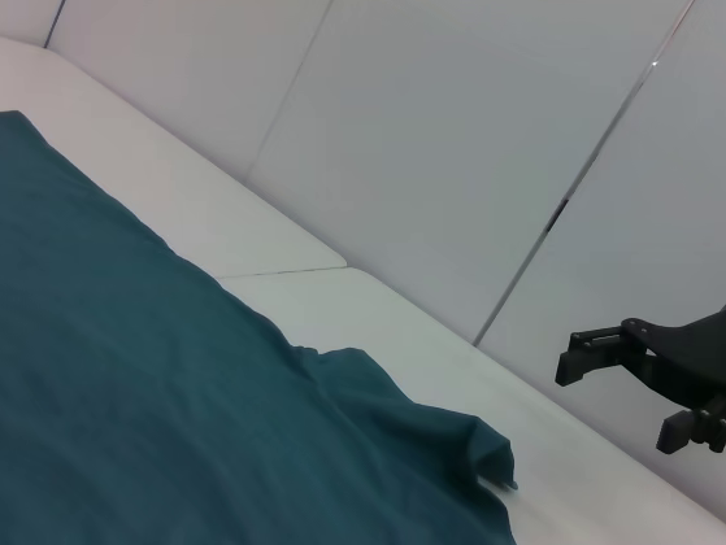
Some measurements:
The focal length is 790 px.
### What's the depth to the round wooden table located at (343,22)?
I don't see any round wooden table in this image.

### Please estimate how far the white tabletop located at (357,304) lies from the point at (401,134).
23.1 centimetres

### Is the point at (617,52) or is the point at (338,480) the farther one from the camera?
The point at (617,52)

